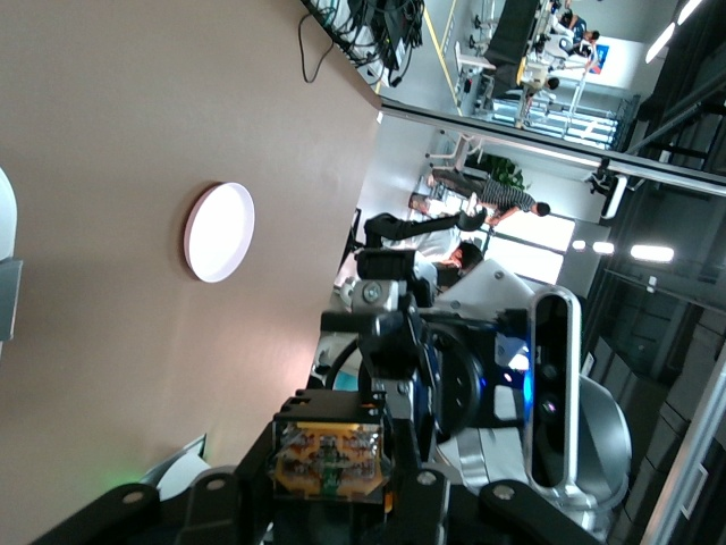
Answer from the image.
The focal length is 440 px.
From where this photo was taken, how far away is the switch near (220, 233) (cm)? 81.4 cm
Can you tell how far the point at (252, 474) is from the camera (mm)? 124 mm
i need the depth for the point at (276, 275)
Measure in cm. 109.1 cm
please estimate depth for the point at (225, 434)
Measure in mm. 1092 mm
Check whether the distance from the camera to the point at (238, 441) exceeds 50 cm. yes
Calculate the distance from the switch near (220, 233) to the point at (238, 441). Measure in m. 0.640 m
